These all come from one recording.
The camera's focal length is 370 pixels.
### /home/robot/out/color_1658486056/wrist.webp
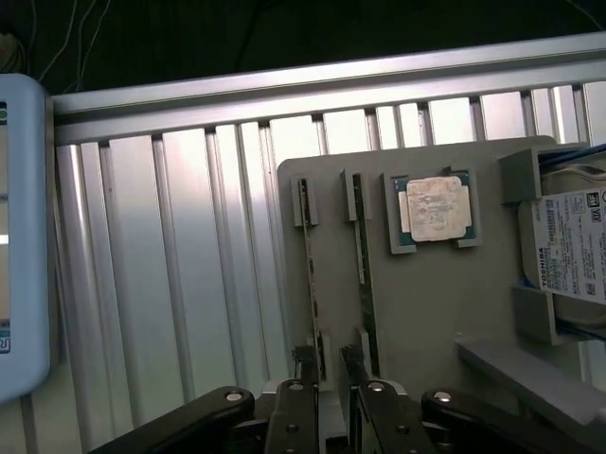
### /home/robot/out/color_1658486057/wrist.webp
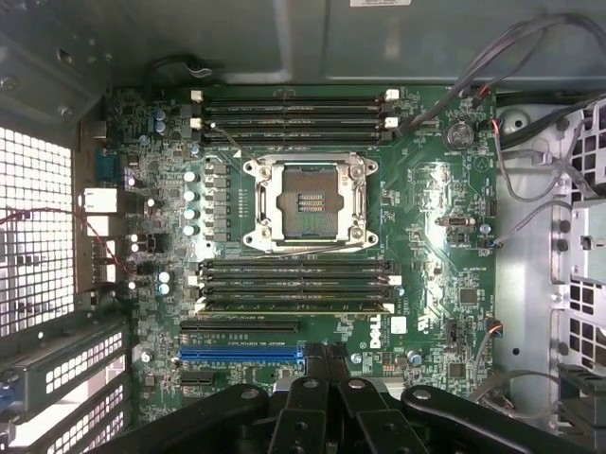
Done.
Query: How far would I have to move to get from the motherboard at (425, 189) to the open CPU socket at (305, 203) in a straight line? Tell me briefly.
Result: Roughly 9 cm.
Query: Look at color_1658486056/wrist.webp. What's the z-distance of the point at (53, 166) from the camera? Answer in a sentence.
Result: The depth is 27 cm.
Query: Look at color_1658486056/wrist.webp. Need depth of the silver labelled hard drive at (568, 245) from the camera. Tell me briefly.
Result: Depth: 22 cm.
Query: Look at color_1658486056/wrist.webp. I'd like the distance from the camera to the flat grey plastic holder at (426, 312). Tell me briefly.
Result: About 27 cm.
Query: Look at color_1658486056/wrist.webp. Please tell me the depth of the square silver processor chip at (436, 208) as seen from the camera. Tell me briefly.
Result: 26 cm from the camera.
